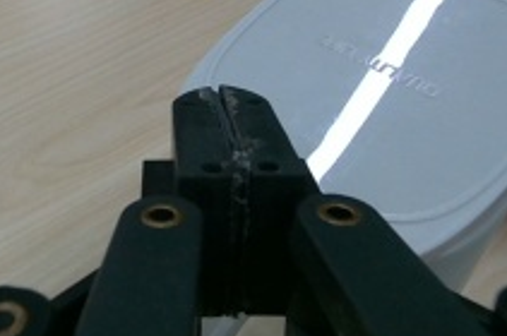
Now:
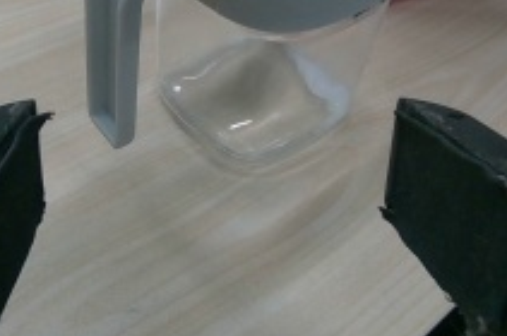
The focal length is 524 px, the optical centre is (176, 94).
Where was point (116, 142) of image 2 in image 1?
out of view
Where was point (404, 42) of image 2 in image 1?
hidden
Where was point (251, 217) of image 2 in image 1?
out of view
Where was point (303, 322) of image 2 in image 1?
out of view
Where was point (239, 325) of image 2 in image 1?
out of view
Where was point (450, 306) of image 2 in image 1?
out of view
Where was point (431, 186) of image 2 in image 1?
on the gripper
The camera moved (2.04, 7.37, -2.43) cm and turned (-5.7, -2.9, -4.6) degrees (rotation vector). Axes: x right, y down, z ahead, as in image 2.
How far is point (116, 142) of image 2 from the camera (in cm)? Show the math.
In image 1: out of view, so can't triangulate
Depth ≈ 17.8 cm
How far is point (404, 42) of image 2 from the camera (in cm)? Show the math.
In image 1: hidden, so can't triangulate
Depth ≈ 27.3 cm
